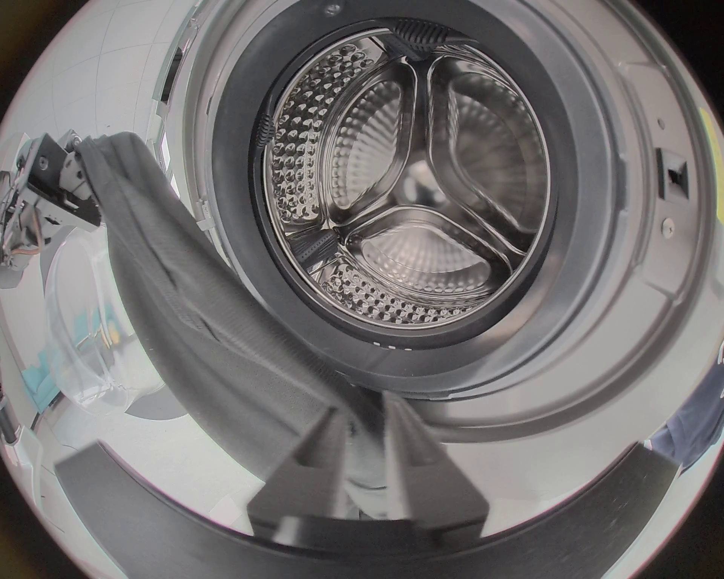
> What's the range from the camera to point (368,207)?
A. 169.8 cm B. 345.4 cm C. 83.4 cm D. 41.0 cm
D.
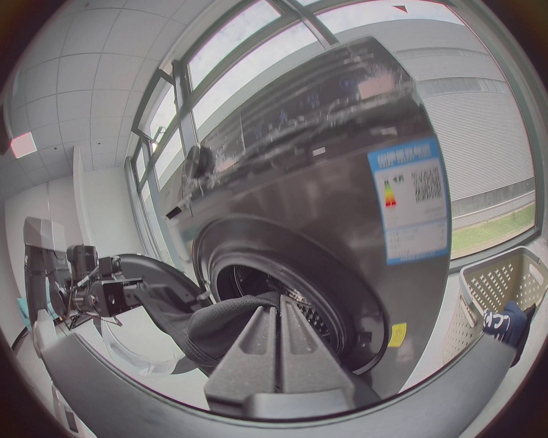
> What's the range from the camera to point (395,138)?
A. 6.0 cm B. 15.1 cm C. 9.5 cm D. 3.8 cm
C.
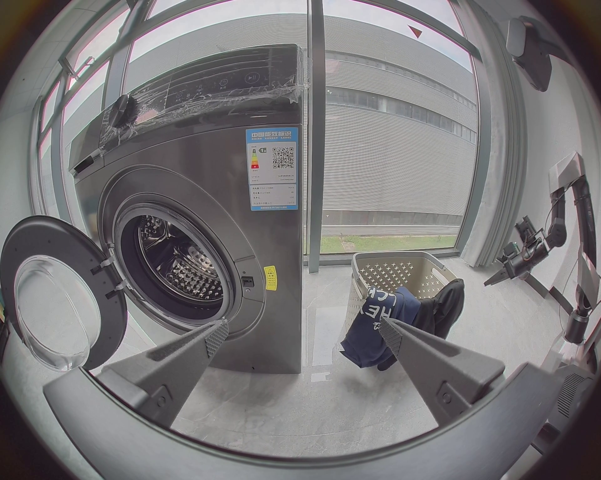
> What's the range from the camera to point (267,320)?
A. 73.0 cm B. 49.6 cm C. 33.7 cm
C.
